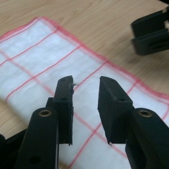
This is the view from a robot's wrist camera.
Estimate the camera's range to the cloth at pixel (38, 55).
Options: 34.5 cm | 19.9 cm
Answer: 19.9 cm
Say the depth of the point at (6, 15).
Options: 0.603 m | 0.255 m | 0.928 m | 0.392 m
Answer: 0.255 m
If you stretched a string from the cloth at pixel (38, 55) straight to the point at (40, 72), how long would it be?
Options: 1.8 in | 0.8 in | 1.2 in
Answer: 1.2 in
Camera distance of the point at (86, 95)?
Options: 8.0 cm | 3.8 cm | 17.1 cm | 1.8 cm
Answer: 17.1 cm
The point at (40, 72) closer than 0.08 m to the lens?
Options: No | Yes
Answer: No
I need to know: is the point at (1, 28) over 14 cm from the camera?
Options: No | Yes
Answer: Yes
